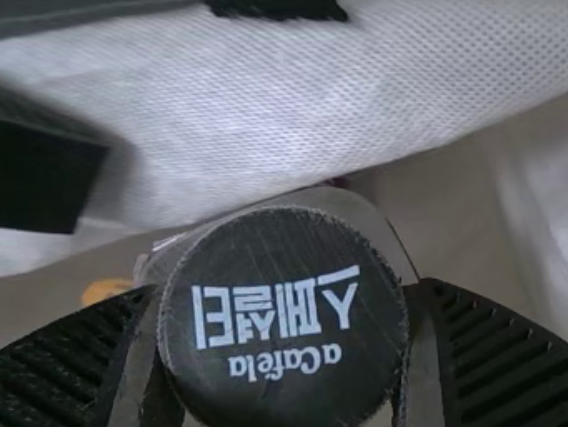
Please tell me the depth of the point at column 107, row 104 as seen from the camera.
14.2 centimetres.
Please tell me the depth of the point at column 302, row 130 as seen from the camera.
13.3 centimetres.
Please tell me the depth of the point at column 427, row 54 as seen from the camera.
11.3 centimetres.
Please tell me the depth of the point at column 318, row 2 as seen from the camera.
11.2 centimetres.
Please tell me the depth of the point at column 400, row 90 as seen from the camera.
12.0 centimetres.
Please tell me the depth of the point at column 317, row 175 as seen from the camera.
13.9 centimetres.
